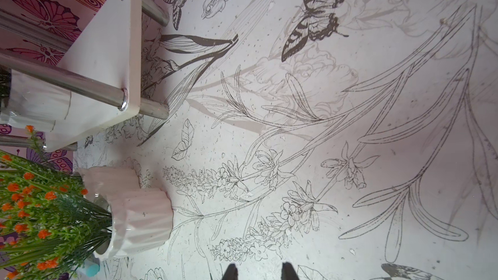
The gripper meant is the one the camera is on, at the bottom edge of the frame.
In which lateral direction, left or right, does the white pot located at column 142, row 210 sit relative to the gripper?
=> left
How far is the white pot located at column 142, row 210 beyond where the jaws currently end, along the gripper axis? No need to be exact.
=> 0.15 m
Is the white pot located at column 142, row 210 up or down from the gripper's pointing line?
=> down
